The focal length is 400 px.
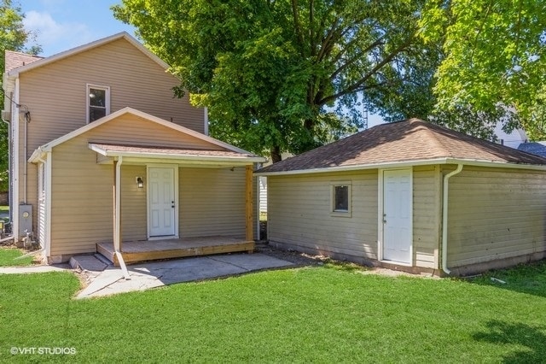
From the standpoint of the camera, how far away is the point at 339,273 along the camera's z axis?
317 inches

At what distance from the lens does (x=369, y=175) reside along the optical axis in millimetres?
9023

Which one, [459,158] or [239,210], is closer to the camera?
[459,158]

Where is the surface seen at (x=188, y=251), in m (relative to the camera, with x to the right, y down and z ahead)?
(-2.01, 1.66, 9.51)

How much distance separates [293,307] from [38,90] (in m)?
10.3

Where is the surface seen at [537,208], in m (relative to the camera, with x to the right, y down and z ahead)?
(6.52, 0.64, 9.81)

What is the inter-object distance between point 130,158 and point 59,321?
14.8 feet

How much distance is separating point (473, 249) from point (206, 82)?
9472mm

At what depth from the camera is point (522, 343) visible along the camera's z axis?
4496mm

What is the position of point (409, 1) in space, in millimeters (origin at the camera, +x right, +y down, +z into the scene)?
(4616, -6121, 13516)

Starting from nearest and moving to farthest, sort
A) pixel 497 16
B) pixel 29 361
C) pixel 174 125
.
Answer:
1. pixel 29 361
2. pixel 497 16
3. pixel 174 125

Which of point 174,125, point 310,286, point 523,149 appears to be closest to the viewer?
point 310,286

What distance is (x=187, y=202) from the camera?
1138cm

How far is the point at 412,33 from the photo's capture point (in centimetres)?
1473

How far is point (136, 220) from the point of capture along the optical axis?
1065 centimetres

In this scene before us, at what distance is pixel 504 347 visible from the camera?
14.4ft

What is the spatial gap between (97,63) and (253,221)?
23.1ft

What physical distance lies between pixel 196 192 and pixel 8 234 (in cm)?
700

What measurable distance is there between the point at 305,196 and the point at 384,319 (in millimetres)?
5728

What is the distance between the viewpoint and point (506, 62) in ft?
30.5

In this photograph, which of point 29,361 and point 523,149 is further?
point 523,149

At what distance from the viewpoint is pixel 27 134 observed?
11.5 metres

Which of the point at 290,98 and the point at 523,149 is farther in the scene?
the point at 523,149
